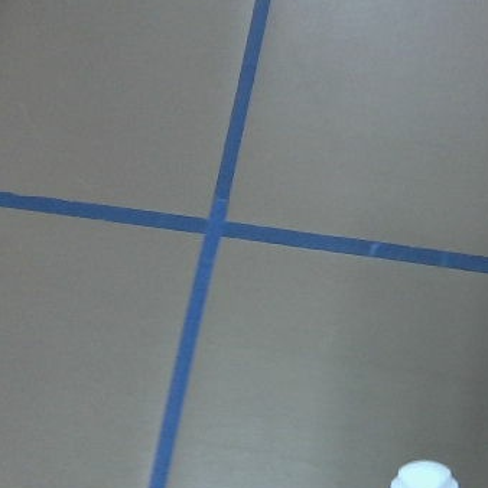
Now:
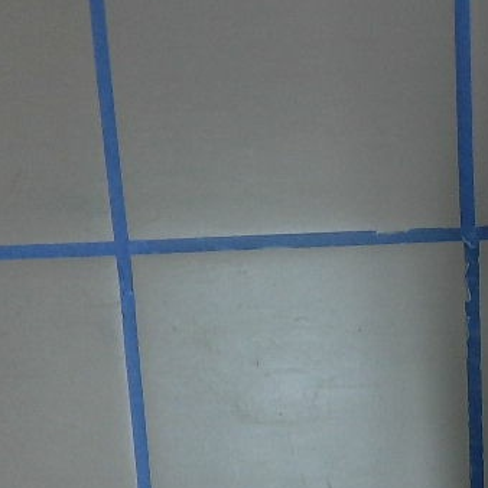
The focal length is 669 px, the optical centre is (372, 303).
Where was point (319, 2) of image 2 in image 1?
[429, 403]
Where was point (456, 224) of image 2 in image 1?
out of view
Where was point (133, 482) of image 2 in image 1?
out of view
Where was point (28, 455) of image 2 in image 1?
out of view
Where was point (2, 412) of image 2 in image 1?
out of view
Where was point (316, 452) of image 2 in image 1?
out of view
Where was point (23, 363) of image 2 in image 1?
out of view
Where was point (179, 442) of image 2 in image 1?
out of view
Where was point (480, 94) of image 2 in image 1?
out of view
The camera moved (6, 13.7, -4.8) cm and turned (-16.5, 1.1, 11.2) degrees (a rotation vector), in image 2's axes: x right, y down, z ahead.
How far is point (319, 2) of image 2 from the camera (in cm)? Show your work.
In image 1: (429, 403)
Lens distortion: small
Without the rotation = (429, 403) rotated by (16.5, -1.1, -11.2) degrees = (416, 198)
Shift in y = 198 − 2 = 196 px
Pixels from centre = 198 − 303 = -105 px
Depth = (focal length × move down − pixels from centre × move ahead) / shift = (669 × 13.7 − (-105) × (-4.8)) / 196 = (9165.3 − 504) / 196 = 8661.3 / 196 = 44.2 cm
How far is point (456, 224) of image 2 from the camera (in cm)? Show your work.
In image 1: out of view, so can't triangulate
Depth ≈ 45.6 cm
